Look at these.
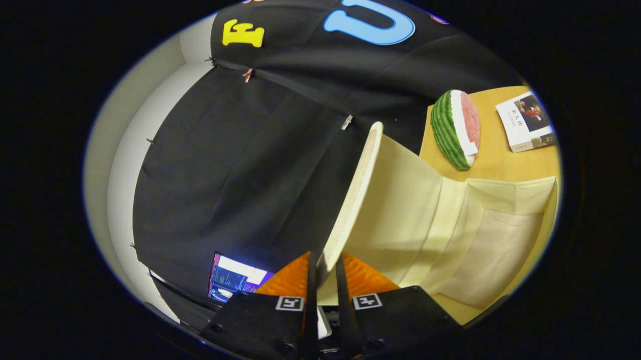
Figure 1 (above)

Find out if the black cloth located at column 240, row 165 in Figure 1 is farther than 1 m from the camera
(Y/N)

N

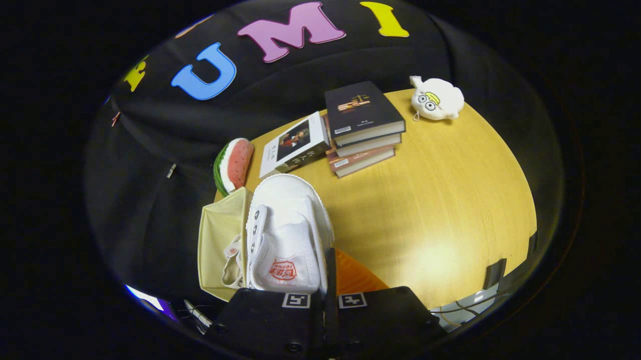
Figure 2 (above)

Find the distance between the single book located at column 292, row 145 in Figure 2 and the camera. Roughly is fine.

Roughly 0.48 m

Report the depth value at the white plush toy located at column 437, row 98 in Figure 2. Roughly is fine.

Roughly 0.32 m

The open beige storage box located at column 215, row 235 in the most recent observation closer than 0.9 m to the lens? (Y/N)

Y

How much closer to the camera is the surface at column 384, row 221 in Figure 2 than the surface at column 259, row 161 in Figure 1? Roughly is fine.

0.51 m

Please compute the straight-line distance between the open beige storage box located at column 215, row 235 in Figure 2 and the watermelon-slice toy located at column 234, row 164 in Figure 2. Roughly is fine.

Roughly 0.31 m

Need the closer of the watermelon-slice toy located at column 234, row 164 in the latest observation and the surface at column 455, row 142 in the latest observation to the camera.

The surface at column 455, row 142 in the latest observation

